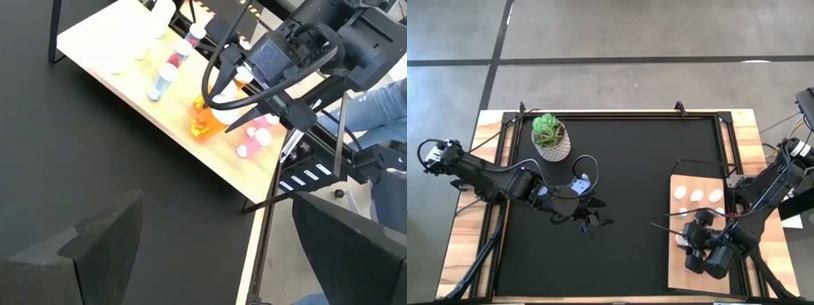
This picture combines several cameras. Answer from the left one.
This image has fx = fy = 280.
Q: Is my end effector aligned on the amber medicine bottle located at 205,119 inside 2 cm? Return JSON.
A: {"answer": false}
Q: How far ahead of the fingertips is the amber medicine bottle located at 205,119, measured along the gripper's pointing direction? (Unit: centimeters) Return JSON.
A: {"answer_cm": 31.5}
